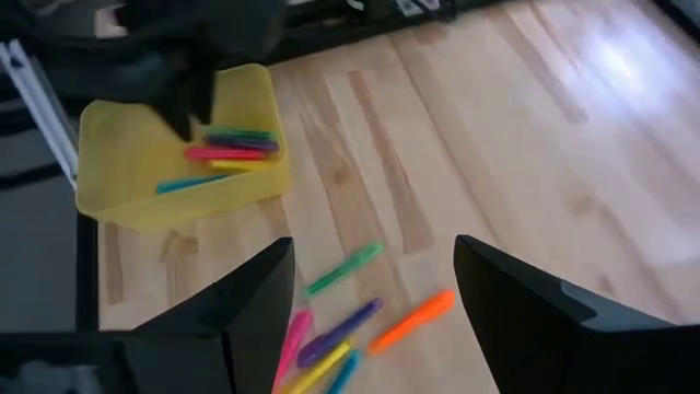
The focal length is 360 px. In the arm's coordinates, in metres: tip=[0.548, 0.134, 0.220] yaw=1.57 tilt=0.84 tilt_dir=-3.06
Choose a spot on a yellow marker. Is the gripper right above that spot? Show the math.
Yellow marker: pixel (322, 370)
Where the gripper would land: (384, 334)
Error right in the picture: about -0.053 m
Error up in the picture: about -0.028 m
Picture right, in the arm's axes = (cos(yaw), sin(yaw)) = (cos(1.57), sin(1.57)) = (0.001, 1.000)
Picture up, in the arm's axes = (-sin(yaw), cos(yaw)) = (-1.000, 0.001)
Move = error right * picture right + error up * picture up = -0.053 * (0.001, 1.000) + (-0.028) * (-1.000, 0.001) = (0.028, -0.053) m
New position = tip + move = (0.548, 0.134) + (0.028, -0.053) = (0.576, 0.081) m
Length of the move = sqrt(0.028^2 + (-0.053)^2) = 0.060 m
Lined up (within 0.02 m)? 0.060 >= 0.02, so no
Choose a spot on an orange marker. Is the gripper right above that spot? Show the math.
Orange marker: pixel (441, 302)
Where the gripper would land: (384, 334)
Error right in the picture: about 0.051 m
Error up in the picture: about 0.026 m
Picture right, in the arm's axes = (cos(yaw), sin(yaw)) = (cos(1.57), sin(1.57)) = (0.001, 1.000)
Picture up, in the arm's axes = (-sin(yaw), cos(yaw)) = (-1.000, 0.001)
Move = error right * picture right + error up * picture up = 0.051 * (0.001, 1.000) + 0.026 * (-1.000, 0.001) = (-0.026, 0.051) m
New position = tip + move = (0.548, 0.134) + (-0.026, 0.051) = (0.522, 0.185) m
Length of the move = sqrt((-0.026)^2 + 0.051^2) = 0.057 m
Lined up (within 0.02 m)? 0.057 >= 0.02, so no
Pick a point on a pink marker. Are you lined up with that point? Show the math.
Pink marker: pixel (300, 324)
Where the gripper would land: (384, 334)
Error right in the picture: about -0.073 m
Error up in the picture: about 0.008 m
Picture right, in the arm's axes = (cos(yaw), sin(yaw)) = (cos(1.57), sin(1.57)) = (0.001, 1.000)
Picture up, in the arm's axes = (-sin(yaw), cos(yaw)) = (-1.000, 0.001)
Move = error right * picture right + error up * picture up = -0.073 * (0.001, 1.000) + 0.008 * (-1.000, 0.001) = (-0.008, -0.073) m
New position = tip + move = (0.548, 0.134) + (-0.008, -0.073) = (0.540, 0.061) m
Length of the move = sqrt((-0.008)^2 + (-0.073)^2) = 0.073 m
Lined up (within 0.02 m)? 0.073 >= 0.02, so no
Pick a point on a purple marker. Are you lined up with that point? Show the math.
Purple marker: pixel (326, 340)
Where the gripper would land: (384, 334)
Error right in the picture: about -0.050 m
Error up in the picture: about -0.005 m
Picture right, in the arm's axes = (cos(yaw), sin(yaw)) = (cos(1.57), sin(1.57)) = (0.001, 1.000)
Picture up, in the arm's axes = (-sin(yaw), cos(yaw)) = (-1.000, 0.001)
Move = error right * picture right + error up * picture up = -0.050 * (0.001, 1.000) + (-0.005) * (-1.000, 0.001) = (0.005, -0.050) m
New position = tip + move = (0.548, 0.134) + (0.005, -0.050) = (0.553, 0.084) m
Length of the move = sqrt(0.005^2 + (-0.050)^2) = 0.050 m
Lined up (within 0.02 m)? 0.050 >= 0.02, so no
